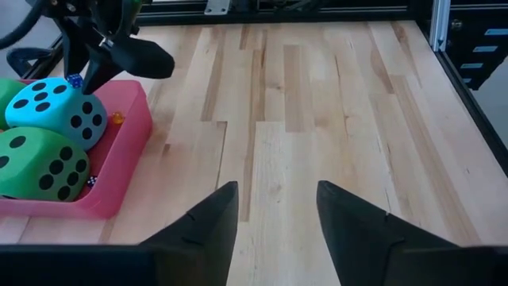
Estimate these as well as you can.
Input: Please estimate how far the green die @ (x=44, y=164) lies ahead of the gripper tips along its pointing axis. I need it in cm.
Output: 15.7 centimeters
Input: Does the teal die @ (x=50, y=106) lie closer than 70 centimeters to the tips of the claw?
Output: yes
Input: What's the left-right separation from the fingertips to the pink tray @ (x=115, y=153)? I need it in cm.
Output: 17.4 centimeters to the left
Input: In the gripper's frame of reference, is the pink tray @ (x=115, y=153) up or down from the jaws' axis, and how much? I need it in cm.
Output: 5.5 centimeters down
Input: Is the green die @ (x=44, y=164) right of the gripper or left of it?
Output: left
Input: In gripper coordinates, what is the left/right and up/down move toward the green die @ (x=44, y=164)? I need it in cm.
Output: 24.2 centimeters to the left, 5.8 centimeters down
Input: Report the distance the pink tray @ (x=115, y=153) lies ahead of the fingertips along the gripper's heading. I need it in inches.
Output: 7.1 inches
